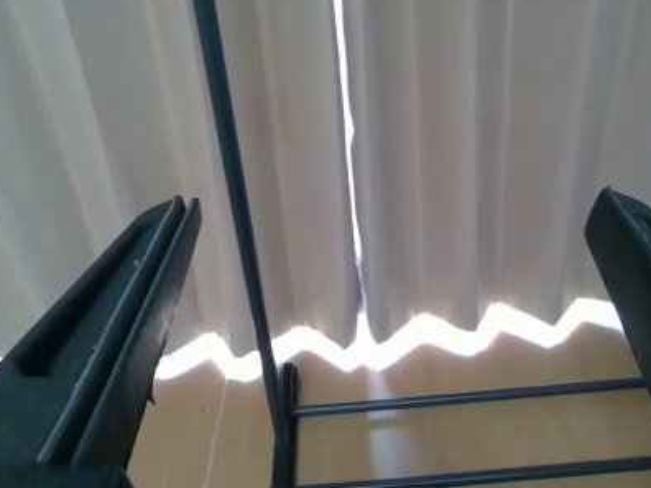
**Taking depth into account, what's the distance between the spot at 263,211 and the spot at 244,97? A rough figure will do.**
212mm.

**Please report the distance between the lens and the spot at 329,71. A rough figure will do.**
874mm.

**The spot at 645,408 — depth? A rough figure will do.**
960mm.

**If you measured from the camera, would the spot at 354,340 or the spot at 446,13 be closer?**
The spot at 446,13.

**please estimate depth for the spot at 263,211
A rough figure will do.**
1004mm.

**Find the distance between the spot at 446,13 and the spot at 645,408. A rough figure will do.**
780mm.

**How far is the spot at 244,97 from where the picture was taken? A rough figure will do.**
895mm.

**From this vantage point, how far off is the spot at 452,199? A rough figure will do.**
963mm.

